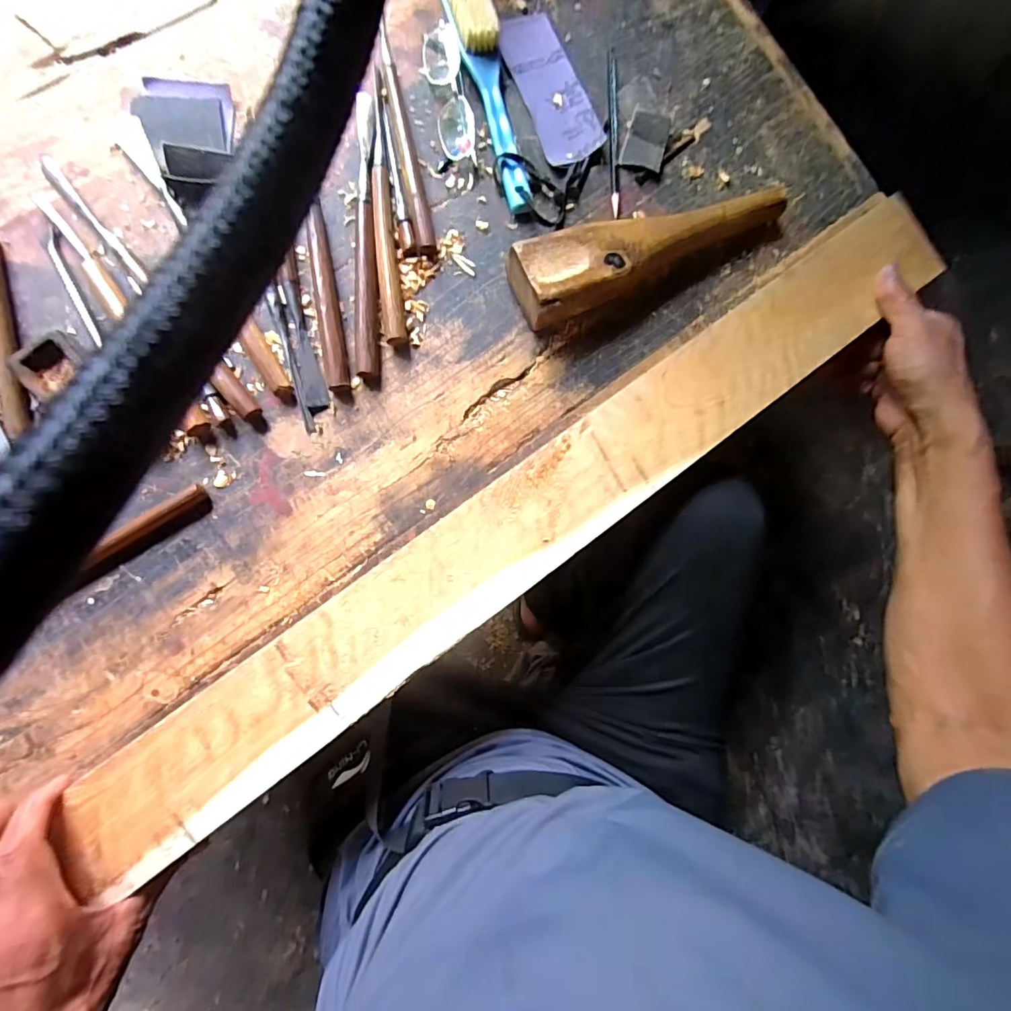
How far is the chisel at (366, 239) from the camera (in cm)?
41.9
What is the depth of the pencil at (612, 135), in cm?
46.3
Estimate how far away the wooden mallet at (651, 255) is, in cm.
43.7
